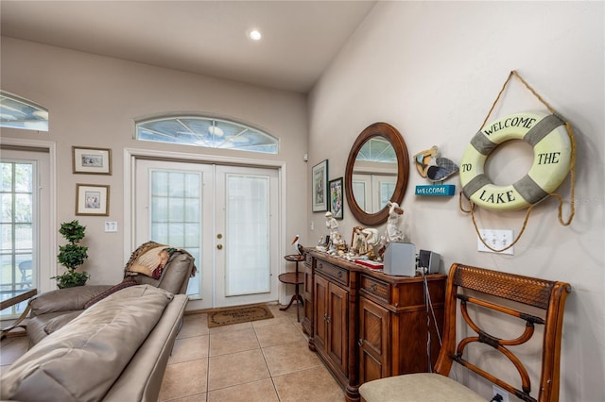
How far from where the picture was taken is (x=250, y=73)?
10.8 ft

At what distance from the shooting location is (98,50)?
289 cm

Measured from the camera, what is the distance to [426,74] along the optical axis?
169cm

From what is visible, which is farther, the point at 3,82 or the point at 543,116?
the point at 3,82

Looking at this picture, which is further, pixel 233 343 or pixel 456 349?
pixel 233 343

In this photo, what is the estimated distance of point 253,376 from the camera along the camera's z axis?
206 cm

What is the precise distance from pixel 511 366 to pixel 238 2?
123 inches

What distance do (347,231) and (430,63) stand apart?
63.5 inches

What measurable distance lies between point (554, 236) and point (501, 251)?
0.22 metres

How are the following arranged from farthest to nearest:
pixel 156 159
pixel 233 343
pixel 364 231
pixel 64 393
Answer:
pixel 156 159 → pixel 233 343 → pixel 364 231 → pixel 64 393

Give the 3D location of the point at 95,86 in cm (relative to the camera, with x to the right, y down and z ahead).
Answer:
(-245, -136, 296)

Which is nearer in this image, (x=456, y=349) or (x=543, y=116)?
(x=543, y=116)

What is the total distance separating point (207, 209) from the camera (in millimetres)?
3471

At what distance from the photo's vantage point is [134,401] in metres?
0.68

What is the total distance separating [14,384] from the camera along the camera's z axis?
55 cm

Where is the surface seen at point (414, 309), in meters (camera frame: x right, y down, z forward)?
(0.64, 0.62, 1.42)

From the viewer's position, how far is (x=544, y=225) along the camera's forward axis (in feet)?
3.52

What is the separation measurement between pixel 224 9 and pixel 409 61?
1.71 m

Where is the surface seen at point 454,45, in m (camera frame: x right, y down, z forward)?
(0.91, -0.93, 1.50)

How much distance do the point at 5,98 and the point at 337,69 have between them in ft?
12.1

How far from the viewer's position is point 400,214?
168 centimetres

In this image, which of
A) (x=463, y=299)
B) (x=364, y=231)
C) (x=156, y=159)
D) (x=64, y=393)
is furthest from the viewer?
(x=156, y=159)

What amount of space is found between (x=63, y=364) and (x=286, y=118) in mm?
3591
